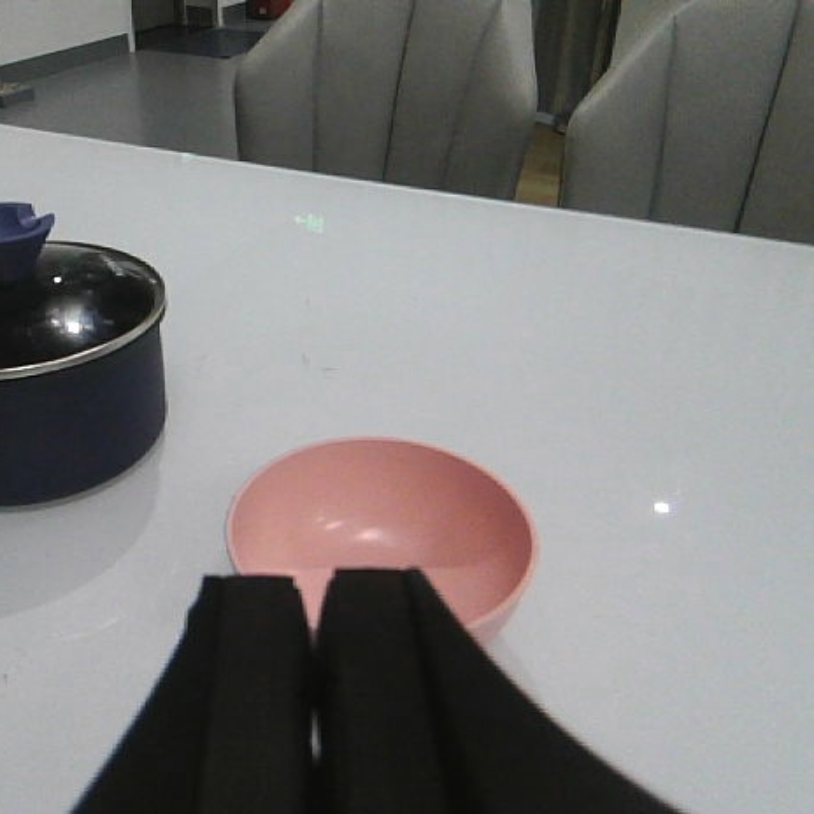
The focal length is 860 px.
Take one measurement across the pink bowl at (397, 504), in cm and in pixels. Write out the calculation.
True span ~ 13.3 cm
Edges: (229, 520), (534, 549)
Apparent span = sqrt((534 - 229)**2 + (549 - 520)**2) = 306 px
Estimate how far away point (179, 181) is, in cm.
94.8
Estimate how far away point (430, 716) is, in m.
0.084
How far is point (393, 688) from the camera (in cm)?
8.8
